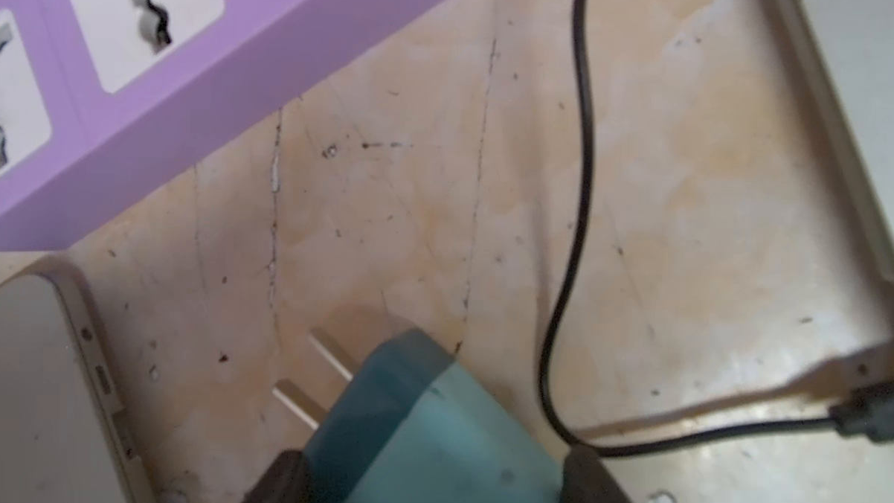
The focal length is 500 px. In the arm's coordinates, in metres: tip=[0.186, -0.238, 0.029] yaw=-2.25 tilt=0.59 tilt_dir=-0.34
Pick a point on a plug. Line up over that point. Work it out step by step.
Plug: pixel (893, 408)
Where the gripper would land: (429, 477)
Offset right in the image ≈ 0.083 m
Offset up in the image ≈ 0.015 m
Image right, in the arm's axes = (cos(yaw), sin(yaw)) = (cos(-2.25), sin(-2.25)) = (-0.628, -0.778)
Image up, in the arm's axes = (-sin(yaw), cos(yaw)) = (0.778, -0.628)
Move = offset right * image right + offset up * image up = 0.083 * (-0.628, -0.778) + 0.015 * (0.778, -0.628) = (-0.040, -0.074) m
Goal = tip + move = (0.186, -0.238) + (-0.040, -0.074) = (0.146, -0.312) m
Distance to move = sqrt((-0.040)^2 + (-0.074)^2) = 0.084 m
Lined up already (within 0.02 m)? 0.084 >= 0.02, so no
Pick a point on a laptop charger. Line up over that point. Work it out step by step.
Laptop charger: pixel (405, 426)
Where the gripper would land: (429, 477)
Offset right in the image ≈ -0.003 m
Offset up in the image ≈ 0.012 m
Image right, in the arm's axes = (cos(yaw), sin(yaw)) = (cos(-2.25), sin(-2.25)) = (-0.628, -0.778)
Image up, in the arm's axes = (-sin(yaw), cos(yaw)) = (0.778, -0.628)
Move = offset right * image right + offset up * image up = -0.003 * (-0.628, -0.778) + 0.012 * (0.778, -0.628) = (0.011, -0.005) m
Goal = tip + move = (0.186, -0.238) + (0.011, -0.005) = (0.197, -0.243) m
Distance to move = sqrt(0.011^2 + (-0.005)^2) = 0.012 m
Lined up already (within 0.02 m)? 0.012 < 0.02, so yes
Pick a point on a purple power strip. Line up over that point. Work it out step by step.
Purple power strip: pixel (189, 7)
Where the gripper would land: (429, 477)
Offset right in the image ≈ -0.049 m
Offset up in the image ≈ 0.088 m
Image right, in the arm's axes = (cos(yaw), sin(yaw)) = (cos(-2.25), sin(-2.25)) = (-0.628, -0.778)
Image up, in the arm's axes = (-sin(yaw), cos(yaw)) = (0.778, -0.628)
Move = offset right * image right + offset up * image up = -0.049 * (-0.628, -0.778) + 0.088 * (0.778, -0.628) = (0.099, -0.017) m
Goal = tip + move = (0.186, -0.238) + (0.099, -0.017) = (0.285, -0.255) m
Distance to move = sqrt(0.099^2 + (-0.017)^2) = 0.100 m
Lined up already (within 0.02 m)? 0.100 >= 0.02, so no
